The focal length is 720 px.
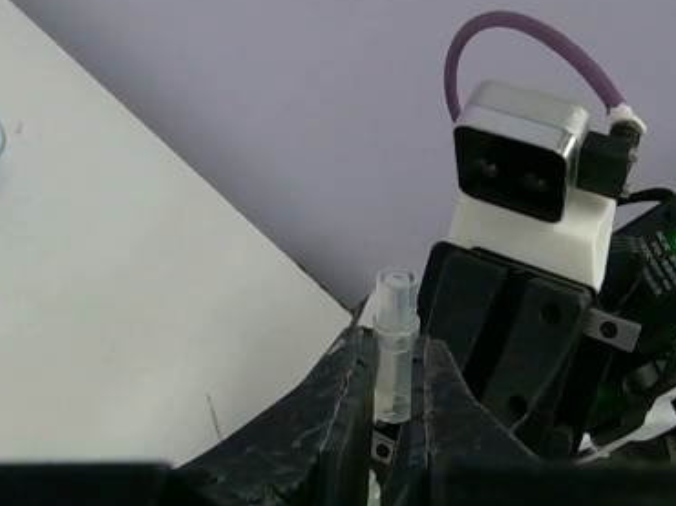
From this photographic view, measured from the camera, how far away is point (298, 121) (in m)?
0.72

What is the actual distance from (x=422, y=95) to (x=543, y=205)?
1.480 feet

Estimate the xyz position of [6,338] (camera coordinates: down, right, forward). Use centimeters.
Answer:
(5.6, -21.3, 48.8)

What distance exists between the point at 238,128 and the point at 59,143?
0.588ft

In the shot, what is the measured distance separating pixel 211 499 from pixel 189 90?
73.0 centimetres

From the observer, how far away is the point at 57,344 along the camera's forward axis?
1.677 ft

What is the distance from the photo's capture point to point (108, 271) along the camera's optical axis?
0.58m

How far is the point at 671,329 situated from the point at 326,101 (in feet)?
1.56

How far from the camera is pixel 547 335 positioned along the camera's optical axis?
0.23 metres

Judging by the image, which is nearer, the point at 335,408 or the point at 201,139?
the point at 335,408

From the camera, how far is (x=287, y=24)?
2.237 feet

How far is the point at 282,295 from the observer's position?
2.319 feet

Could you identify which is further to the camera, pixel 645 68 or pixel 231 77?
pixel 231 77

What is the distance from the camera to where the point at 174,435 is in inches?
20.78

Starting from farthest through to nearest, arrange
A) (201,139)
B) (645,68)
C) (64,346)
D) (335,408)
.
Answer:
(201,139)
(645,68)
(64,346)
(335,408)

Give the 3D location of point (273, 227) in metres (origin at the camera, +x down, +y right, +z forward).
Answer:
(-0.027, -0.068, 0.789)

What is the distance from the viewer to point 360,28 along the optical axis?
0.67 m

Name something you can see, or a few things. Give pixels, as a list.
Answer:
- clear cap (391, 347)
